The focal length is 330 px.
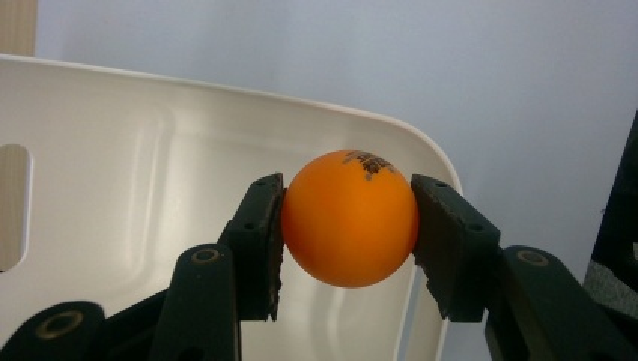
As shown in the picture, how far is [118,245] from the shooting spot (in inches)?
12.00

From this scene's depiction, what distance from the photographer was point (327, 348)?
11.25 inches

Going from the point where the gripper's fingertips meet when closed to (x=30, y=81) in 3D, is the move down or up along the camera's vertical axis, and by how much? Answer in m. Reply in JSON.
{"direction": "up", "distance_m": 0.060}

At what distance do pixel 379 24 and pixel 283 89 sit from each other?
0.300 feet

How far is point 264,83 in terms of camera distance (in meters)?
0.28

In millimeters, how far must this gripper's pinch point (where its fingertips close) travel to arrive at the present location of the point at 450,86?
180

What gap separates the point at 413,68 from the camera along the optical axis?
25.2cm

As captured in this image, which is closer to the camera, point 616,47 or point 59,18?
point 616,47

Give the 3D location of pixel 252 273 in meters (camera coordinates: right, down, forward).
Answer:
(-0.015, 0.020, 0.072)

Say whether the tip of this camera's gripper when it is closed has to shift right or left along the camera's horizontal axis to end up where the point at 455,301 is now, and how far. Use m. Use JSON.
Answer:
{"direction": "right", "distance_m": 0.021}

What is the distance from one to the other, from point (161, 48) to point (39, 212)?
16.3cm

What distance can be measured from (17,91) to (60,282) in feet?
0.50

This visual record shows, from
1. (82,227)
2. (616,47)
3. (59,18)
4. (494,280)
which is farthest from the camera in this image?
(59,18)

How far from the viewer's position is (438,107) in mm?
251

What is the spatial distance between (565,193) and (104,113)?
0.36m

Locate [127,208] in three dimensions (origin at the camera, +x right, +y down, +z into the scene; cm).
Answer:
(-17.7, 2.5, 29.9)

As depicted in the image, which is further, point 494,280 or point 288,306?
point 288,306

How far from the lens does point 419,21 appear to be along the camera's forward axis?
248 mm

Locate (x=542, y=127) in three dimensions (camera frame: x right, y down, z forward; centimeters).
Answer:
(16.5, -4.0, 24.0)

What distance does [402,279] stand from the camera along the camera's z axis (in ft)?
0.88

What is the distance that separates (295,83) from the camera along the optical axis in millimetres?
270

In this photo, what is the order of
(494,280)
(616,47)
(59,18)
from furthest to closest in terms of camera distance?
(59,18) → (616,47) → (494,280)

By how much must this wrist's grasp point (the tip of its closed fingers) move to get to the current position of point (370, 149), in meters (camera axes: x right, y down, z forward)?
(0.031, -0.032, 0.146)

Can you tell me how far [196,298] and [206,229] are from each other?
25.2 cm

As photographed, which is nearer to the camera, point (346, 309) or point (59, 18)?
point (346, 309)

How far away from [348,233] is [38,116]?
0.770ft

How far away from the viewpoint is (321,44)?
0.864 feet
